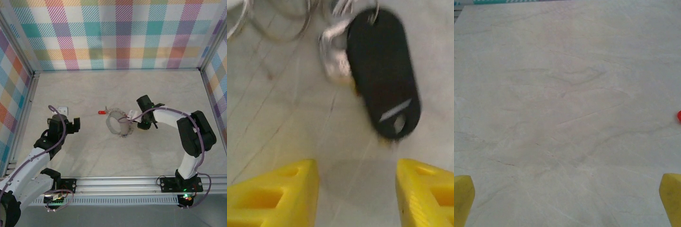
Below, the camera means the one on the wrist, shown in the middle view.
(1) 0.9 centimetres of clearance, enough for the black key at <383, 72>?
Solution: No
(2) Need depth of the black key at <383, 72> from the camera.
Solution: Looks like 8.7 centimetres.
